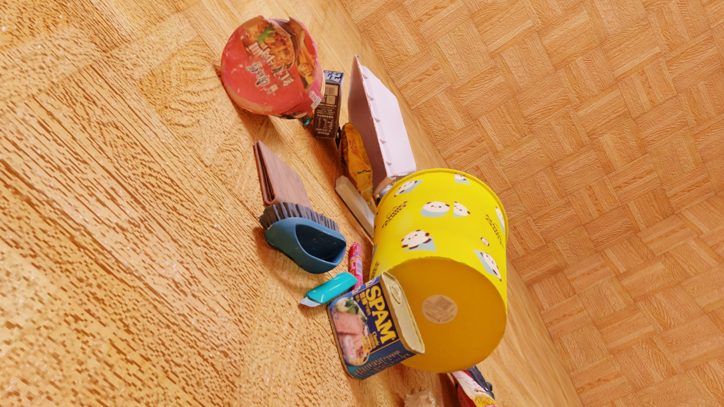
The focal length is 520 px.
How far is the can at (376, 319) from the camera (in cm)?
60.8
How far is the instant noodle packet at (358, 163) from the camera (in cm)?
97.2
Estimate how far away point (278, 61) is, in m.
0.690
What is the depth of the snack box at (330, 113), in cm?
97.9
